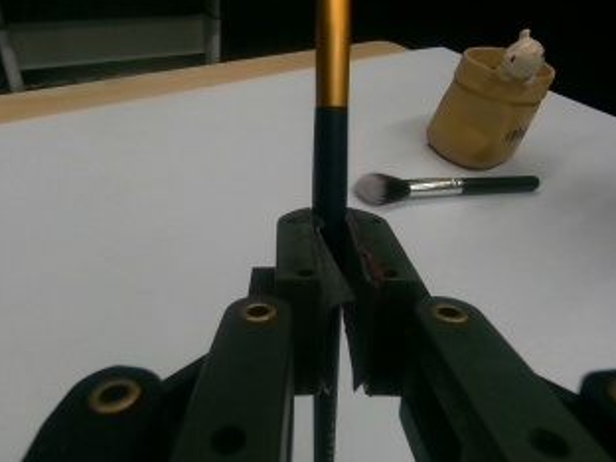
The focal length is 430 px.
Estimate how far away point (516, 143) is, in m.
0.350
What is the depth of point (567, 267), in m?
0.275
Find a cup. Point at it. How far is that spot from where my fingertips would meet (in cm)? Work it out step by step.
Where the fingertips would meet: pixel (323, 254), depth ≈ 11.4 cm
Cup: pixel (484, 107), depth ≈ 32.4 cm
Forward = object depth - fingertip depth = 32.4 - 11.4 = 21.0 cm
Right of the fingertips ≈ 14.0 cm
Down from the fingertips ≈ -9.7 cm
Straight-line distance = √(forward² + right² + down²) = √(21.0² + 14.0² + (-9.7)²) = 27.0 cm
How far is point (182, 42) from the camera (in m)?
1.681
